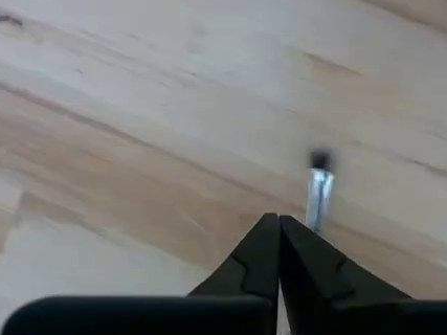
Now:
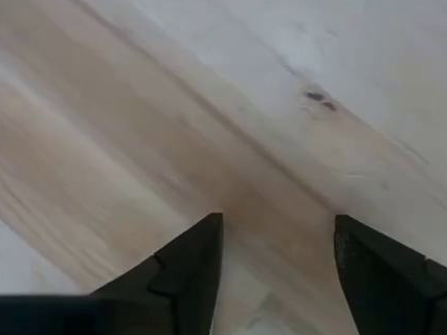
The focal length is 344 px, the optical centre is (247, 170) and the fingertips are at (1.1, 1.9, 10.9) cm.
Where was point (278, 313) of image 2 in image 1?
[37, 207]
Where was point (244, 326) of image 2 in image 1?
[13, 225]
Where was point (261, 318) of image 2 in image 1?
[22, 215]
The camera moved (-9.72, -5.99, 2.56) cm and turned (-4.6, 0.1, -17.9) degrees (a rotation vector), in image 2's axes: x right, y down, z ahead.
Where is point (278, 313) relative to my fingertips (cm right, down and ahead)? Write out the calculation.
In image 1: (37, 207)
Lens distortion: small
Corrected for the turn = (37, 207) rotated by (4.6, -0.1, 17.9) degrees = (39, 113)
Disparity in x = 39 - 278 = -239 px
Pixels from centre = 39 - 247 = -208 px
Depth = (focal length · move right - pixels from centre · move ahead) / disparity = (344 · (-9.72) - (-208) · 2.56) / (-239) = (-3343.68 - (-532.48)) / (-239) = -2811.2 / (-239) = 11.8 cm
Right of the camera = (x - centre x) · depth / focal length = (278 - 247) · 11.8 / 344 = 1.1 cm
Down from the camera = (y - centre y) · depth / focal length = (313 - 170) · 11.8 / 344 = 4.9 cm
Offset = (right, down, depth) - fingertips = (1.1, 4.9, 11.8) - (1.1, 1.9, 10.9) = (0.0, 3.0, 0.9) cm
Would the fingertips close on that exact spot? no
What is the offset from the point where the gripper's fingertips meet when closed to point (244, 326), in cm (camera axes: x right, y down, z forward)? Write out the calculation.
In image 1: (13, 225)
Lens distortion: small
Corrected for the turn = (13, 225) rotated by (4.6, -0.1, 17.9) degrees = (11, 123)
Disparity in x = 11 - 244 = -233 px
Pixels from centre = 11 - 247 = -236 px
Depth = (focal length · move right - pixels from centre · move ahead) / disparity = (344 · (-9.72) - (-236) · 2.56) / (-233) = (-3343.68 - (-604.16)) / (-233) = -2739.52 / (-233) = 11.8 cm
Right of the camera = (x - centre x) · depth / focal length = (244 - 247) · 11.8 / 344 = -0.1 cm
Down from the camera = (y - centre y) · depth / focal length = (326 - 170) · 11.8 / 344 = 5.4 cm
Offset = (right, down, depth) - fingertips = (-0.1, 5.4, 11.8) - (1.1, 1.9, 10.9) = (-1.2, 3.5, 0.9) cm
Would the fingertips close on that exact spot? no
